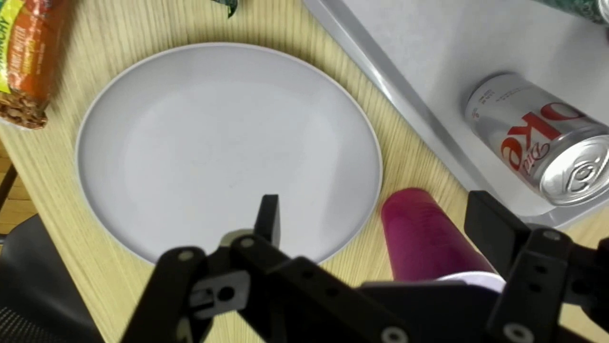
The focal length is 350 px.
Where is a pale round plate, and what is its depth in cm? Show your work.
Pixel: (221, 126)
Endpoints: (76, 152), (379, 152)
Size in pixels = 379 - 76 = 303 px
Actual size ~ 25.4 cm
Depth = focal length * actual size / size in pixels = 350 * 25.4 / 303 = 29.3 cm
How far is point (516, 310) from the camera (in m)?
0.08
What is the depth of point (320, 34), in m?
0.26
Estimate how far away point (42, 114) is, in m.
0.26
